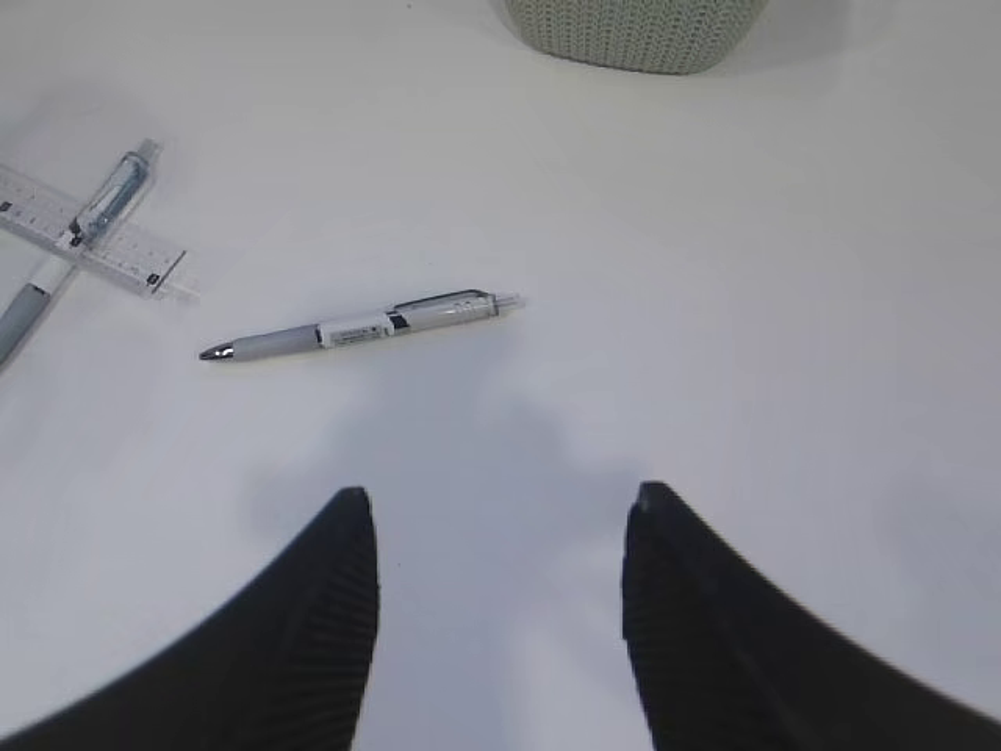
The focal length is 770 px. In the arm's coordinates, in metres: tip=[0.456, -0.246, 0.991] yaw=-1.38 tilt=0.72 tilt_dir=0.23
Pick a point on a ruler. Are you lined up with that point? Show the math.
Ruler: pixel (133, 258)
Where the gripper would land if lowered straight down: (502, 550)
Offset right in the picture: about -0.180 m
Offset up in the picture: about 0.141 m
Picture right, in the arm's axes = (cos(yaw), sin(yaw)) = (cos(-1.38), sin(-1.38)) = (0.190, -0.982)
Picture up, in the arm's axes = (-sin(yaw), cos(yaw)) = (0.982, 0.190)
Move = offset right * picture right + offset up * picture up = -0.180 * (0.190, -0.982) + 0.141 * (0.982, 0.190) = (0.104, 0.204) m
New position = tip + move = (0.456, -0.246) + (0.104, 0.204) = (0.560, -0.042) m
Length of the move = sqrt(0.104^2 + 0.204^2) = 0.229 m
Lined up (within 0.02 m)? 0.229 >= 0.02, so no
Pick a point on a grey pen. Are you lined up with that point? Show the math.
Grey pen: pixel (466, 305)
Where the gripper would land if lowered straight down: (502, 550)
Offset right in the picture: about -0.016 m
Offset up in the picture: about 0.111 m
Picture right, in the arm's axes = (cos(yaw), sin(yaw)) = (cos(-1.38), sin(-1.38)) = (0.190, -0.982)
Picture up, in the arm's axes = (-sin(yaw), cos(yaw)) = (0.982, 0.190)
Move = offset right * picture right + offset up * picture up = -0.016 * (0.190, -0.982) + 0.111 * (0.982, 0.190) = (0.106, 0.037) m
New position = tip + move = (0.456, -0.246) + (0.106, 0.037) = (0.562, -0.209) m
Length of the move = sqrt(0.106^2 + 0.037^2) = 0.112 m
Lined up (within 0.02 m)? 0.112 >= 0.02, so no
